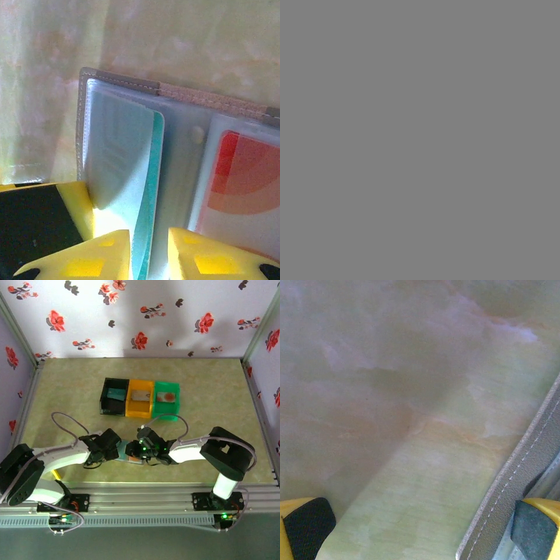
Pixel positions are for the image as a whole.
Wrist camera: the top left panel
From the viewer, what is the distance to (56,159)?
0.616ft

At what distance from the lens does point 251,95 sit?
0.081 m

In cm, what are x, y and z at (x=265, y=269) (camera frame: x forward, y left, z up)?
(6.0, -3.1, -3.2)

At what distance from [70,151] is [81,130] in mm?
21

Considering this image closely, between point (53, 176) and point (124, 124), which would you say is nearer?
point (124, 124)

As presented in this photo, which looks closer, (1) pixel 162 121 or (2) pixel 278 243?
(2) pixel 278 243

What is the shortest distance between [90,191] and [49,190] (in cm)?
3.2

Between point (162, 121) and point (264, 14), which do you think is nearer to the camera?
point (264, 14)

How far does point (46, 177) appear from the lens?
204 mm

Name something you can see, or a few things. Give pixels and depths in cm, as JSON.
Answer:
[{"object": "card holder", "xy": [181, 174], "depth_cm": 10.1}, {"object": "teal card", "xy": [156, 174], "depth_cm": 10.6}]

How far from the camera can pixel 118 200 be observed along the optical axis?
0.125 meters

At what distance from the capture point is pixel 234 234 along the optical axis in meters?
0.085

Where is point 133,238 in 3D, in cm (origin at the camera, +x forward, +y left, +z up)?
(11.7, 0.3, -4.7)

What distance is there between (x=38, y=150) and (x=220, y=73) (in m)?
0.173

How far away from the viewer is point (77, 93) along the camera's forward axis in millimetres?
159

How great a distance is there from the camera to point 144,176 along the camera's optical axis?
11.0 centimetres

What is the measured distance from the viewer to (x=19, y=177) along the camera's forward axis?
0.253m

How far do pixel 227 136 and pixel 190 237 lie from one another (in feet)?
0.118
